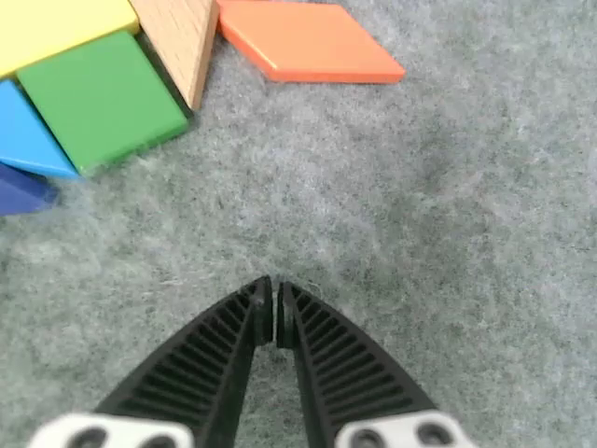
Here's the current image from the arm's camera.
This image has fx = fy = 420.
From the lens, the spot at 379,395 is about 0.09 metres away.
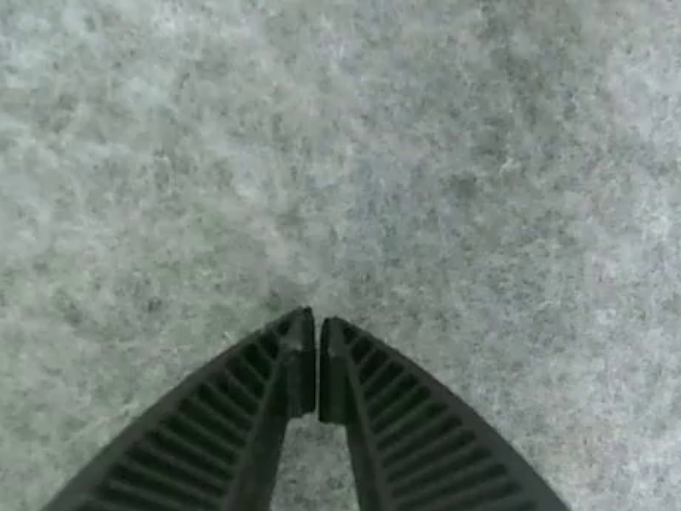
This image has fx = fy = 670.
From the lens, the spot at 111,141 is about 0.12 metres away.
